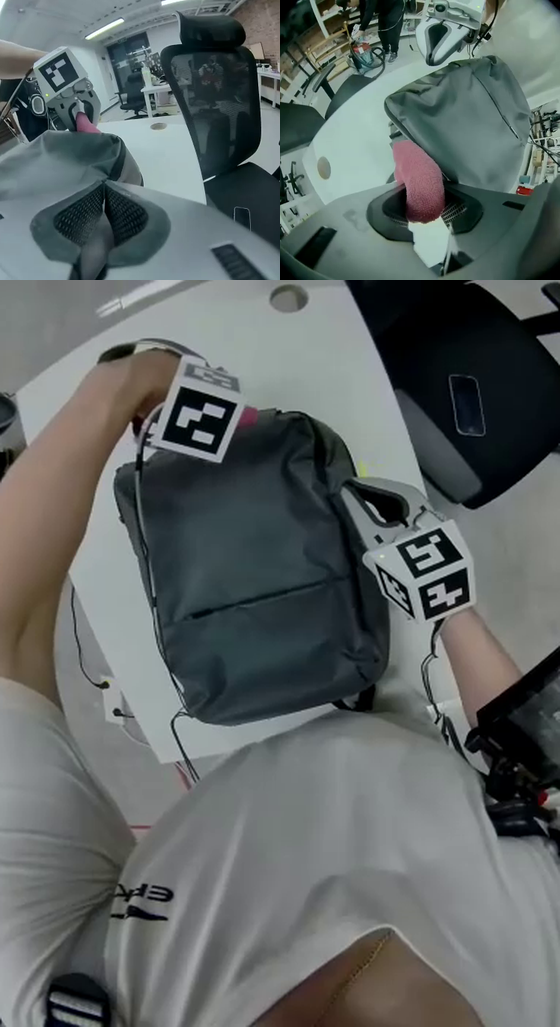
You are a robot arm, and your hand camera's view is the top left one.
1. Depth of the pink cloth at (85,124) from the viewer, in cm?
21.9
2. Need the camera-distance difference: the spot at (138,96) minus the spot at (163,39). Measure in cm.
-104.0
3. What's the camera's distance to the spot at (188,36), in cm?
28.8
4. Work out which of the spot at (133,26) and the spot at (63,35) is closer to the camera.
spot at (63,35)
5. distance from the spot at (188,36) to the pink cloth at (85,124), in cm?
42.0
